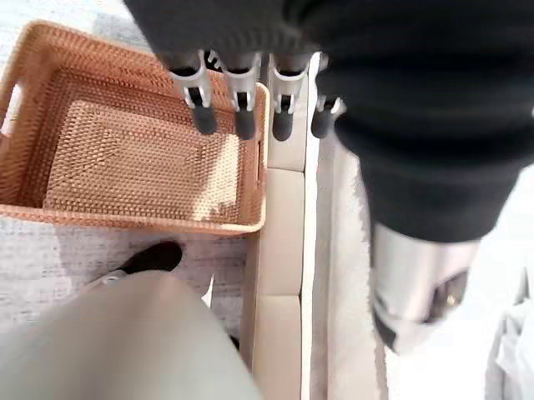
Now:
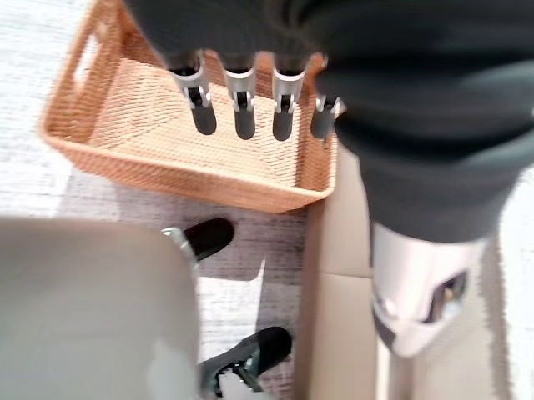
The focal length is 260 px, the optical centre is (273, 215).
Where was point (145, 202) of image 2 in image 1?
[87, 233]
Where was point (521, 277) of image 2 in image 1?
hidden
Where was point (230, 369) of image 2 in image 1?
hidden
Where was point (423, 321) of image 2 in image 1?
on the gripper
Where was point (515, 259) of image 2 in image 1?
hidden
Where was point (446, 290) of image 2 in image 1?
on the gripper
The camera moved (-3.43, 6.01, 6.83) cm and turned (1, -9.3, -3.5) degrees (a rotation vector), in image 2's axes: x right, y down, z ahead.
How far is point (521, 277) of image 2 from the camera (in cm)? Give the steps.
Same point in image 1: hidden, so can't triangulate
Depth by eye ≈ 26.1 cm
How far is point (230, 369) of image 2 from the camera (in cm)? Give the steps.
Same point in image 1: hidden, so can't triangulate
Depth by eye ≈ 49.9 cm
